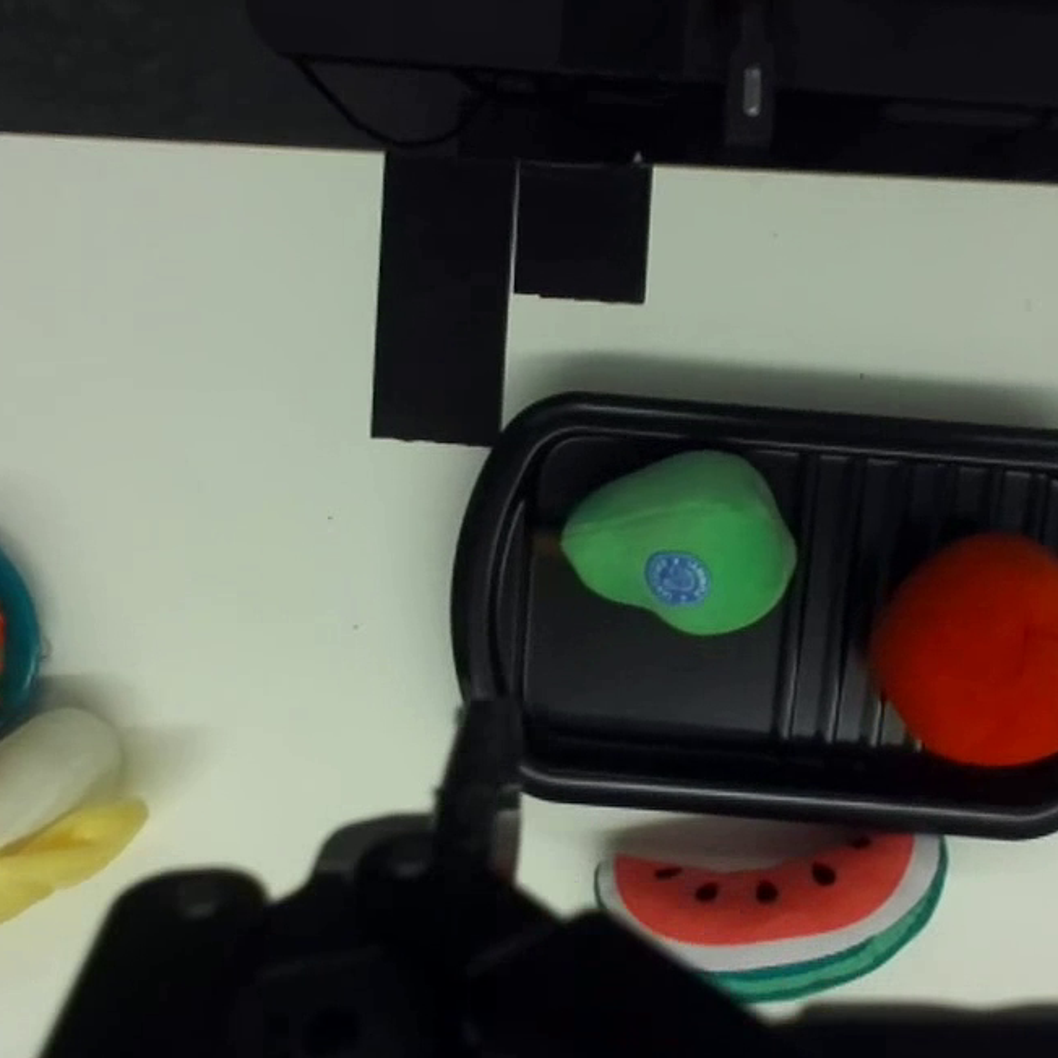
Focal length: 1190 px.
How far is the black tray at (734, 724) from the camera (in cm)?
44.0
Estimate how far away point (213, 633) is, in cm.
47.4
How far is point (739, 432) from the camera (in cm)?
43.0
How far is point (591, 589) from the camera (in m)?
0.434
